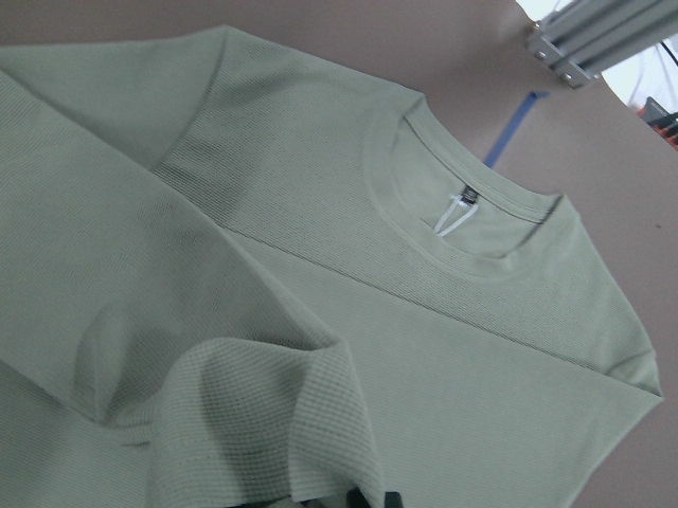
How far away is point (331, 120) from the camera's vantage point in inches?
15.61

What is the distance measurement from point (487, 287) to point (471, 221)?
0.058m

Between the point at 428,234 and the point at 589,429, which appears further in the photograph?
the point at 589,429

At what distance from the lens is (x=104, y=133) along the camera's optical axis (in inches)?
13.84

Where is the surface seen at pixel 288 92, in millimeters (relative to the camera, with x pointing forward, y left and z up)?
(389, 40, 130)

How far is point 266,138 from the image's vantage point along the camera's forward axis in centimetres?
38.2

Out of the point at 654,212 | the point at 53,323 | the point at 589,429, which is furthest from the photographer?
the point at 654,212

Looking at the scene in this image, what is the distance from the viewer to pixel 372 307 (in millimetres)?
397

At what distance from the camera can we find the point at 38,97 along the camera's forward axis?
1.121 ft

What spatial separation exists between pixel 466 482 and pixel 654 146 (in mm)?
367

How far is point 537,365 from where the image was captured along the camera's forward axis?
43.4cm

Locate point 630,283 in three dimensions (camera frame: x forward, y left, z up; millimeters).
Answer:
(467, -277, -25)

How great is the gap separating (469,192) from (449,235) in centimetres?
4.3

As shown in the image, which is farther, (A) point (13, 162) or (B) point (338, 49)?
(B) point (338, 49)

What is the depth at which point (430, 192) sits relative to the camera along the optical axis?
416 mm

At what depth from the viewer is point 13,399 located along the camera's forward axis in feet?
1.073

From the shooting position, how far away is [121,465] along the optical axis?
1.120 feet

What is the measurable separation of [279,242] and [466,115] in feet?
0.655

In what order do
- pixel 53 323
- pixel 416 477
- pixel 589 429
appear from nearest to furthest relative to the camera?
pixel 53 323 < pixel 416 477 < pixel 589 429

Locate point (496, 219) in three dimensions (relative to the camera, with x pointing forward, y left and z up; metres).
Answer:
(0.432, -0.137, 0.033)

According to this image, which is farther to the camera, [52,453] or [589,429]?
[589,429]

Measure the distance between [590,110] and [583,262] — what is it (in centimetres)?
14.5

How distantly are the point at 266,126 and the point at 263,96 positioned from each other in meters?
0.023
